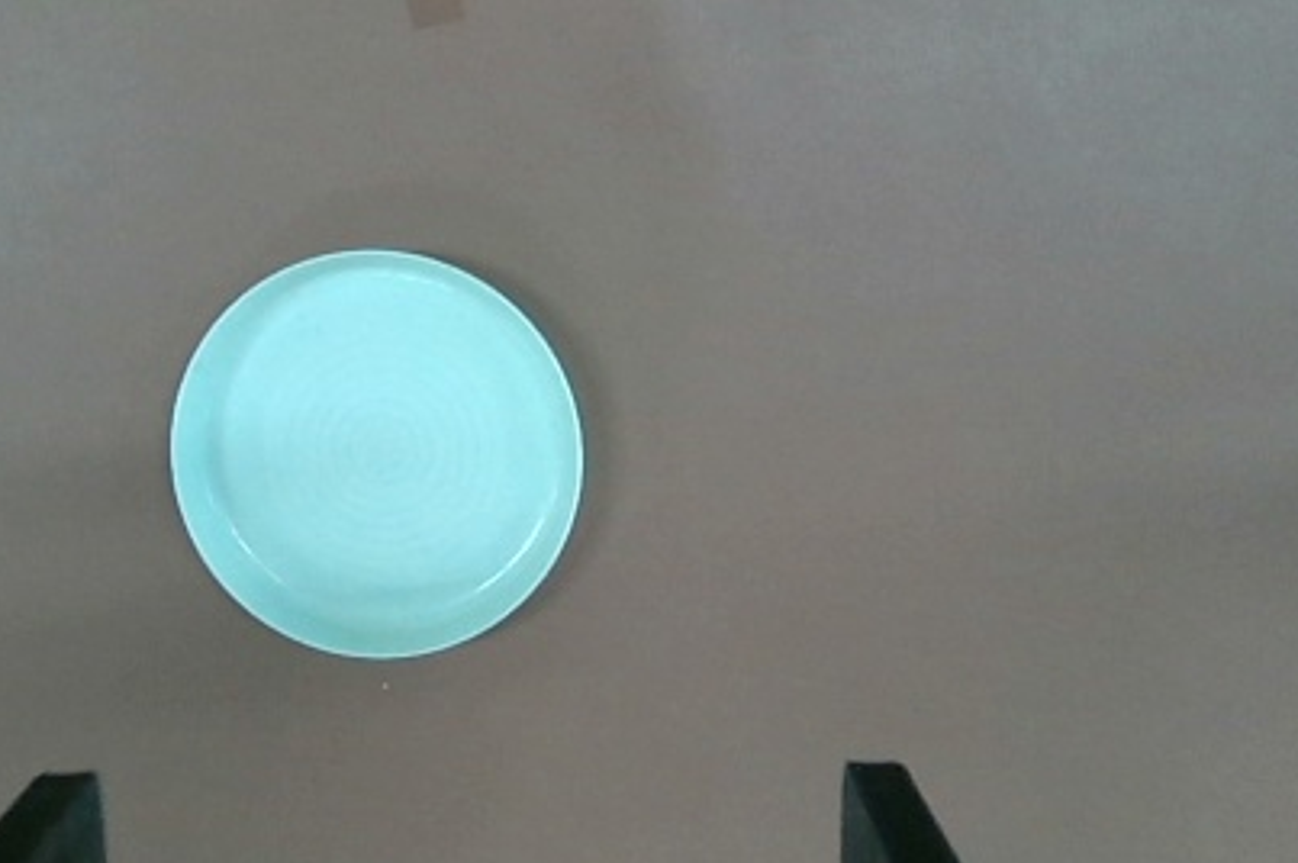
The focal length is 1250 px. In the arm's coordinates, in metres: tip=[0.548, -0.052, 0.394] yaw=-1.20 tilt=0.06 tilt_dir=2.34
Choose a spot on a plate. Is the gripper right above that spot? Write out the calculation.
Plate: pixel (372, 436)
Going straight down, the gripper lands at: (584, 357)
Offset right in the picture ~ -0.098 m
Offset up in the picture ~ -0.034 m
Picture right, in the arm's axes = (cos(yaw), sin(yaw)) = (cos(-1.20), sin(-1.20)) = (0.362, -0.932)
Picture up, in the arm's axes = (-sin(yaw), cos(yaw)) = (0.932, 0.362)
Move = offset right * picture right + offset up * picture up = -0.098 * (0.362, -0.932) + (-0.034) * (0.932, 0.362) = (-0.067, 0.079) m
New position = tip + move = (0.548, -0.052) + (-0.067, 0.079) = (0.481, 0.027) m
Distance to move = sqrt((-0.067)**2 + 0.079**2) = 0.104 m
Lined up (within 0.02 m)? 0.104 >= 0.02, so no
